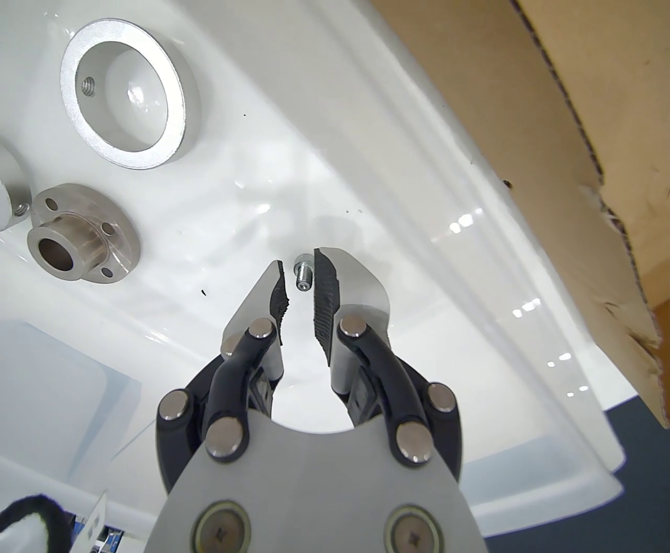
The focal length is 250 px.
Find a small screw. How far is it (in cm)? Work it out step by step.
Position in the image: (302, 278)
Edge pixels: (303, 253), (303, 291)
Size in the image = 291 − 253 = 38 px
True size ≈ 2.1 cm
Distance = focal length × true size ÷ size in the image = 250 × 2.1 ÷ 38 = 13.8 cm
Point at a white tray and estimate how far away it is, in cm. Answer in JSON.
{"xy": [471, 271], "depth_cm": 13.6}
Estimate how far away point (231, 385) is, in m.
0.069
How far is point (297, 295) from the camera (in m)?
0.153
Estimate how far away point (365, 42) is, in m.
0.085
